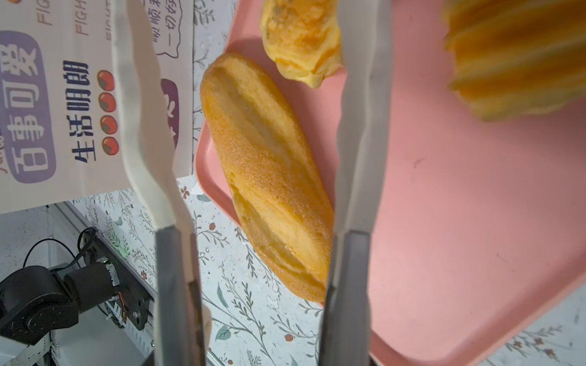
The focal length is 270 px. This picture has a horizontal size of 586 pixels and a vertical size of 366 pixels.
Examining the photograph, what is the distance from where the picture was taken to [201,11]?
0.846ft

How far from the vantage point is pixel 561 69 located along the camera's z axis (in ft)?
0.41

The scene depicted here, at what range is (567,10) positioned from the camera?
0.389 ft

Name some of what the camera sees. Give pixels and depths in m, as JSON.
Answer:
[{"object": "ridged loaf", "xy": [545, 32], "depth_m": 0.122}]

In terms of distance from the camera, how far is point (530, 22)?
0.406 feet

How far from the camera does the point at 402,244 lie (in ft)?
0.65

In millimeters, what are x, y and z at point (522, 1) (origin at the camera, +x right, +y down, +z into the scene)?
(92, -69, 123)

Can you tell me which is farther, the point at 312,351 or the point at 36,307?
the point at 36,307

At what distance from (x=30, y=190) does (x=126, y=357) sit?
429 mm

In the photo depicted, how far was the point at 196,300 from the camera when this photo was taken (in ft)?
0.21

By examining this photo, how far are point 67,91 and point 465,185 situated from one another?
276 millimetres

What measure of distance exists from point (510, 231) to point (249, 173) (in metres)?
0.16

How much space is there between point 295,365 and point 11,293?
0.36 m

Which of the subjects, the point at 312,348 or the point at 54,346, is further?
the point at 54,346

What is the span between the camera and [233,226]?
0.28m

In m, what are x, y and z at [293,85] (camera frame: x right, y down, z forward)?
(-0.001, -0.074, 0.219)

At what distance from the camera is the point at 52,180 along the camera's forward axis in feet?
0.61

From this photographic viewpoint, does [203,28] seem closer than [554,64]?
No
